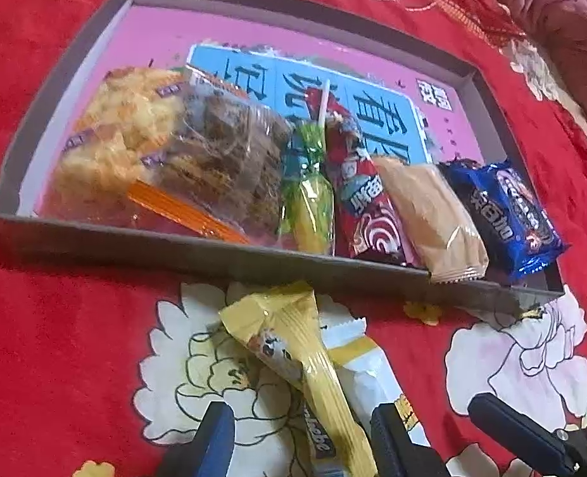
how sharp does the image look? a bit soft and grainy
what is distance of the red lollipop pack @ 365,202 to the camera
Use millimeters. Approx. 182 mm.
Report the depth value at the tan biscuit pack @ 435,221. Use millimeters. Approx. 173 mm.
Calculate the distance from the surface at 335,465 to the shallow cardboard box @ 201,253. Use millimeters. Approx. 93 mm.
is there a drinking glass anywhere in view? no, there isn't one
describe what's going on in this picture a shallow box holding a row of wrapped snacks and sweets sits on a red floral cloth. a yellow packet and a white and yellow one lie on the cloth in front of it, with dark gripper parts showing at the bottom edge.
